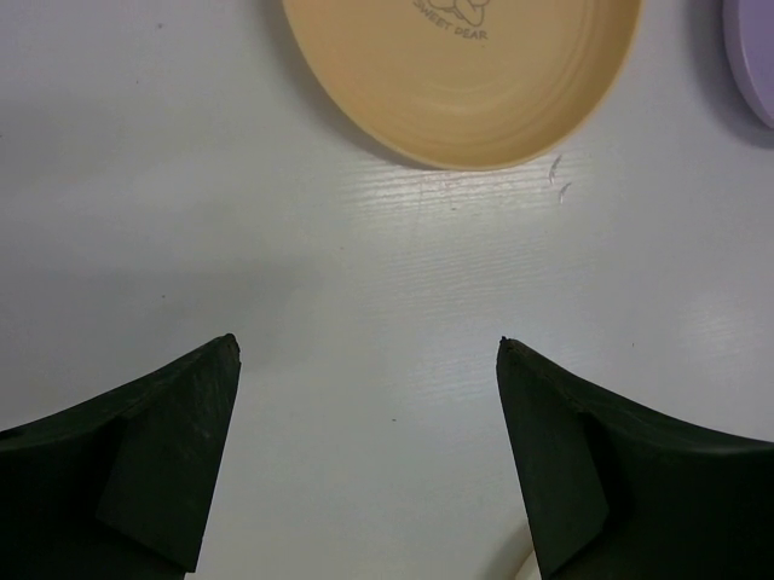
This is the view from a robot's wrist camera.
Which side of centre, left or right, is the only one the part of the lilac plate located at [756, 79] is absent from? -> left
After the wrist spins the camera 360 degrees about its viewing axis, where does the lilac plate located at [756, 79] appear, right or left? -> right
